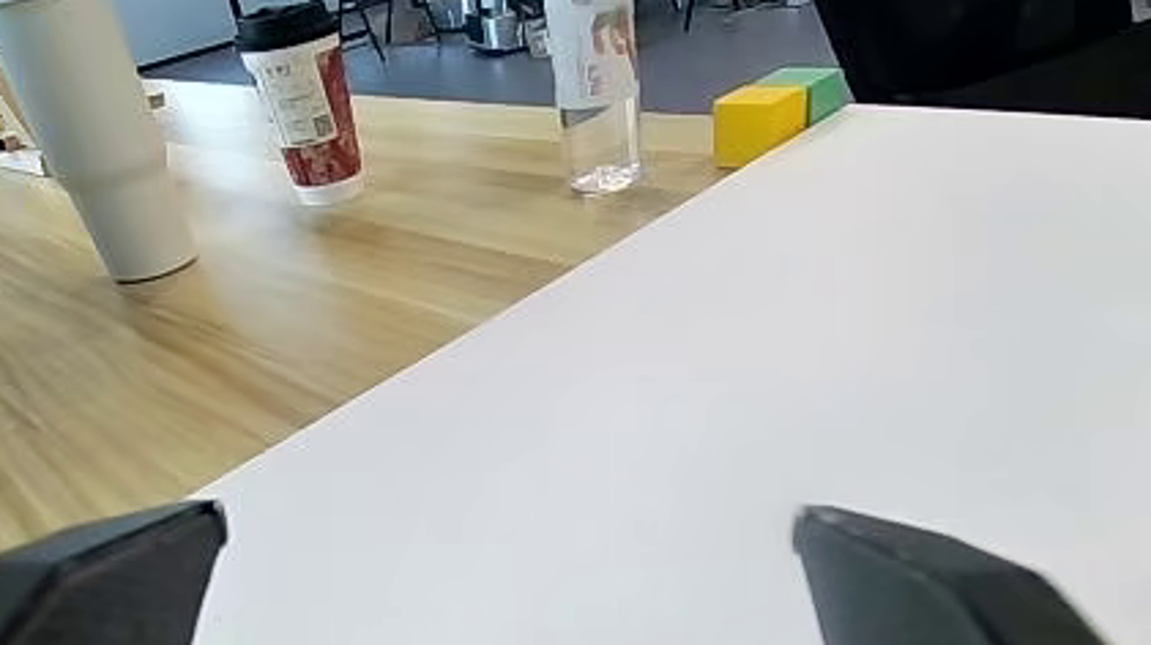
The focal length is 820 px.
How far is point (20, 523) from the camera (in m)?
0.356
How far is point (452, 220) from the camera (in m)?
0.582
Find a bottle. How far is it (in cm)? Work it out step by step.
Position in the image: (591, 34)
Endpoints: (544, 24), (632, 17)
Apparent span = sqrt((632 - 544)^2 + (24 - 17)^2) = 88 px
True span: about 5.7 cm
Depth = focal length * true span / apparent span = 820 * 5.7 / 88 = 53.1 cm
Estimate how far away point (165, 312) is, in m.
0.523
